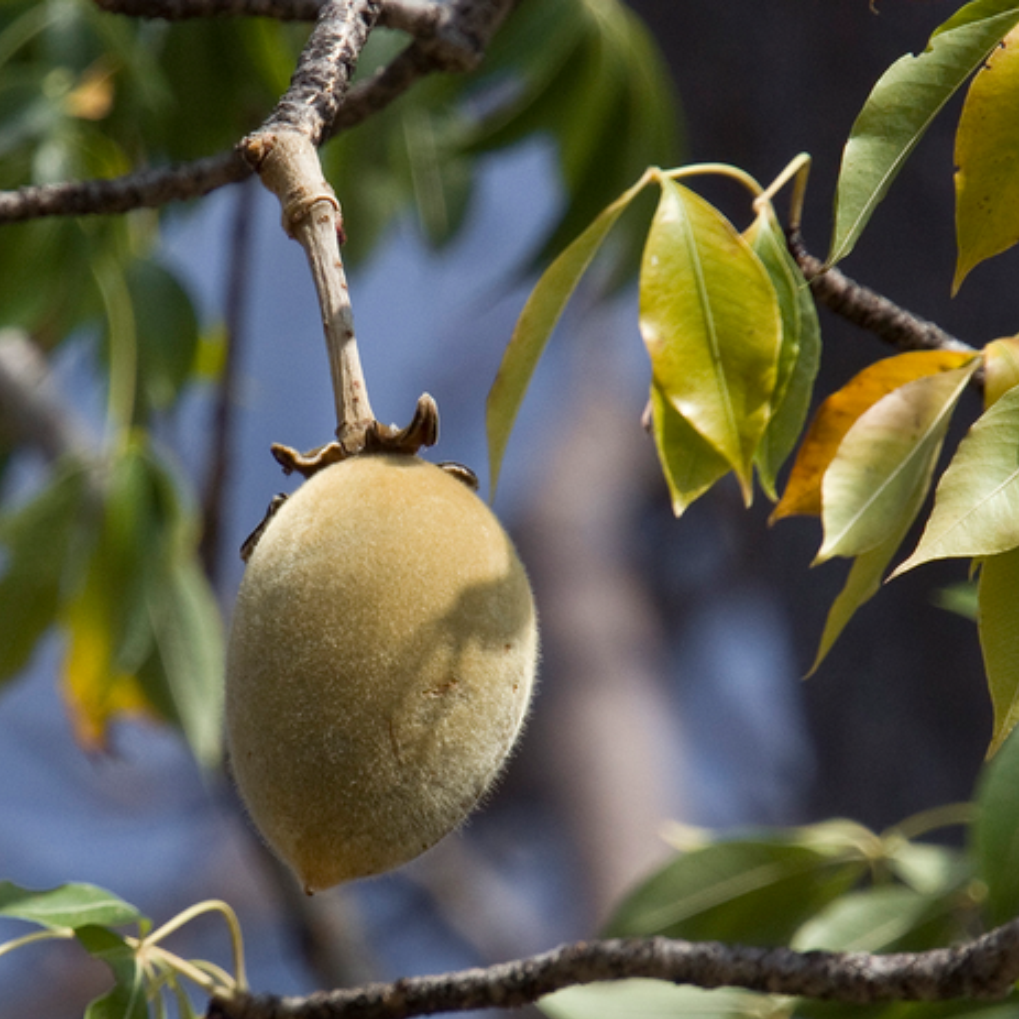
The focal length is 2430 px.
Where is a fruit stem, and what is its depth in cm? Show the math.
Pixel: (324, 263)
Opposite edges: (280, 128), (366, 439)
Span in the image = √((366 − 280)² + (439 − 128)²) = 323 px
Actual span ≈ 9.3 cm
Distance = focal length × actual span ÷ span in the image = 2430 × 9.3 ÷ 323 = 70.0 cm
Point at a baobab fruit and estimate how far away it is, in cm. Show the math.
Pixel: (377, 667)
Opposite edges: (333, 883), (412, 456)
Span in the image = √((412 − 333)² + (883 − 456)²) = 434 px
Actual span ≈ 13.1 cm
Distance = focal length × actual span ÷ span in the image = 2430 × 13.1 ÷ 434 = 73.3 cm
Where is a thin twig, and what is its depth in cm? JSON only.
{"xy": [696, 971], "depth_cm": 85.0}
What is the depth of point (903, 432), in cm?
75.9
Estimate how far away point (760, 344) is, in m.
0.762
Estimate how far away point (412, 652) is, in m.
0.728
